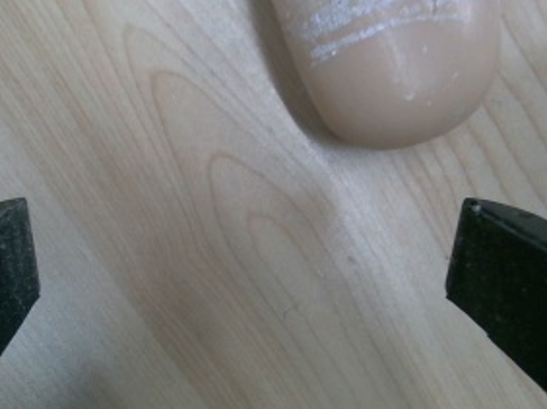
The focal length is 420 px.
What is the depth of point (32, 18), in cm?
12.1
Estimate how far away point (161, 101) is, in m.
0.125
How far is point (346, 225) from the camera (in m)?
0.132
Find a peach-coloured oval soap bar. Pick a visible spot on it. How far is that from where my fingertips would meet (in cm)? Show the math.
Where the fingertips would meet: pixel (251, 223), depth ≈ 11.2 cm
Peach-coloured oval soap bar: pixel (392, 28), depth ≈ 10.2 cm
Ahead = object depth - fingertip depth = 10.2 - 11.2 = -1.0 cm
Right of the fingertips ≈ 3.3 cm
Down from the fingertips ≈ -4.8 cm
Distance = √(ahead² + right² + down²) = √((-1.0)² + 3.3² + (-4.8)²) = 5.9 cm
